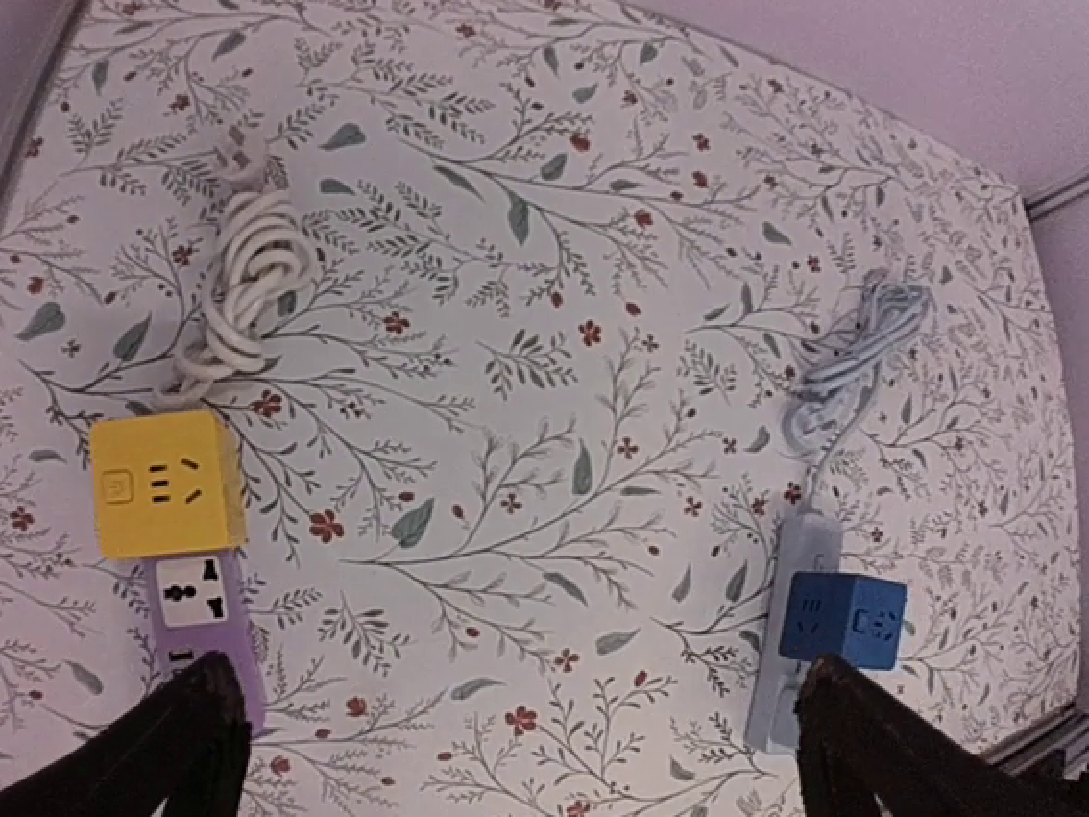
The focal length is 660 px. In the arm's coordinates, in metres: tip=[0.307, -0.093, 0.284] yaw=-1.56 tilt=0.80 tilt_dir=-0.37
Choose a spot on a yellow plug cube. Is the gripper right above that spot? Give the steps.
Yellow plug cube: pixel (168, 481)
Going straight down, the gripper lands at: (346, 594)
Gap right in the image ≈ -0.087 m
Gap up in the image ≈ 0.047 m
Image right, in the arm's axes = (cos(yaw), sin(yaw)) = (cos(-1.56), sin(-1.56)) = (0.011, -1.000)
Image up, in the arm's axes = (-sin(yaw), cos(yaw)) = (1.000, 0.011)
Move = gap right × image right + gap up × image up = -0.087 × (0.011, -1.000) + 0.047 × (1.000, 0.011) = (0.046, 0.088) m
Target = tip + move = (0.307, -0.093) + (0.046, 0.088) = (0.353, -0.005) m
Length of the move = √(0.046² + 0.088²) = 0.099 m
Lined up (within 0.02 m)? 0.099 ≥ 0.02, so no
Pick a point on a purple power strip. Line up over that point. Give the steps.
Purple power strip: pixel (198, 610)
Going straight down, the gripper lands at: (346, 594)
Gap right in the image ≈ -0.079 m
Gap up in the image ≈ -0.011 m
Image right, in the arm's axes = (cos(yaw), sin(yaw)) = (cos(-1.56), sin(-1.56)) = (0.011, -1.000)
Image up, in the arm's axes = (-sin(yaw), cos(yaw)) = (1.000, 0.011)
Move = gap right × image right + gap up × image up = -0.079 × (0.011, -1.000) + (-0.011) × (1.000, 0.011) = (-0.012, 0.079) m
Target = tip + move = (0.307, -0.093) + (-0.012, 0.079) = (0.295, -0.014) m
Length of the move = √((-0.012)² + 0.079²) = 0.080 m
Lined up to begin with (within 0.02 m)? 0.080 ≥ 0.02, so no
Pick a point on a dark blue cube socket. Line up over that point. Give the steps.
Dark blue cube socket: pixel (842, 614)
Going straight down, the gripper lands at: (346, 594)
Gap right in the image ≈ 0.281 m
Gap up in the image ≈ -0.022 m
Image right, in the arm's axes = (cos(yaw), sin(yaw)) = (cos(-1.56), sin(-1.56)) = (0.011, -1.000)
Image up, in the arm's axes = (-sin(yaw), cos(yaw)) = (1.000, 0.011)
Move = gap right × image right + gap up × image up = 0.281 × (0.011, -1.000) + (-0.022) × (1.000, 0.011) = (-0.019, -0.281) m
Target = tip + move = (0.307, -0.093) + (-0.019, -0.281) = (0.288, -0.374) m
Length of the move = √((-0.019)² + (-0.281)²) = 0.282 m
Lined up to begin with (within 0.02 m)? 0.282 ≥ 0.02, so no
